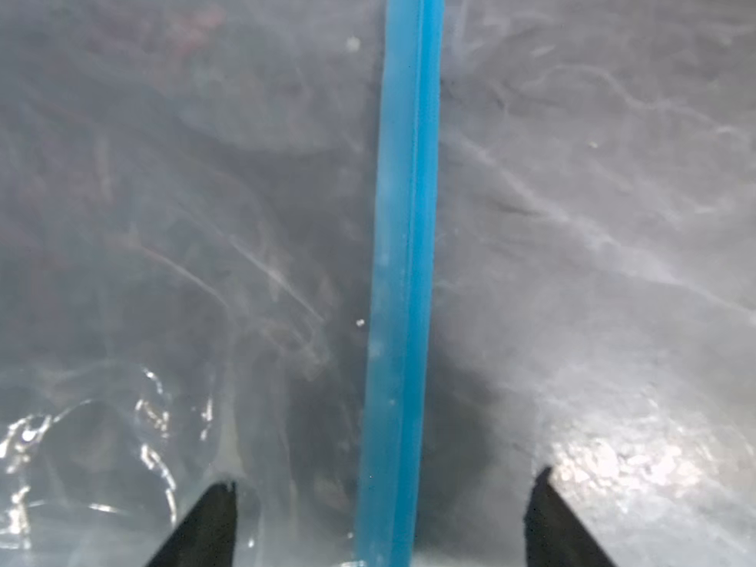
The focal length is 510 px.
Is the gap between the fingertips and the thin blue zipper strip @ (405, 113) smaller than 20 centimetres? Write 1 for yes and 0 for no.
1
